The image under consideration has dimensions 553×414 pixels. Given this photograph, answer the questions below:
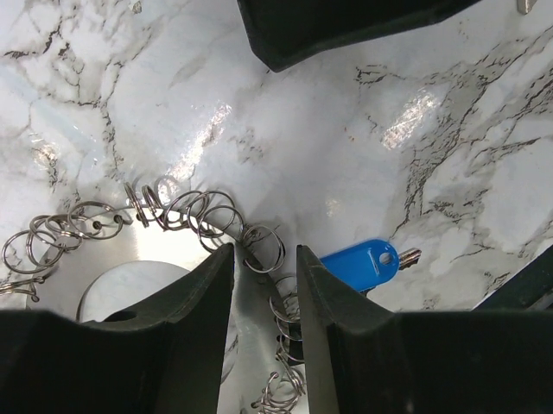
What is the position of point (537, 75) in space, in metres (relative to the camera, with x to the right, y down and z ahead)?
(0.112, -0.059, 0.144)

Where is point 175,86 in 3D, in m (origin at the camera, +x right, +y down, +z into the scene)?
(-0.045, -0.055, 0.148)

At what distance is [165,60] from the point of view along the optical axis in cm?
14.5

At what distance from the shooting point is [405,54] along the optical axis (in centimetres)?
14.3

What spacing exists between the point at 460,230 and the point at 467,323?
14.8 cm

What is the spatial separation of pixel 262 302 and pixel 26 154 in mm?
133

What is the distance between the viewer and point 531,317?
0.034 m

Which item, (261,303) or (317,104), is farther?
(261,303)

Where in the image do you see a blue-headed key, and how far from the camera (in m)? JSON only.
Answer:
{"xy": [367, 262], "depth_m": 0.165}

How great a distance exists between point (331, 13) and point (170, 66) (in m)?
0.087

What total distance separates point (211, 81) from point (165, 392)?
0.406ft

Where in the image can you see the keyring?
(282,257)

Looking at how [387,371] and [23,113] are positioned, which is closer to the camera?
[387,371]

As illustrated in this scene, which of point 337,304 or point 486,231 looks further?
point 486,231

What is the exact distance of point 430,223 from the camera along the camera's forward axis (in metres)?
0.163

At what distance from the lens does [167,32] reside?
14.2 cm

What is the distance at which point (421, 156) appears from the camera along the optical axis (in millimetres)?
154

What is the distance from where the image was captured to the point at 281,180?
158 millimetres

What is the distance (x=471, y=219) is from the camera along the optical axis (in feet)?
0.532
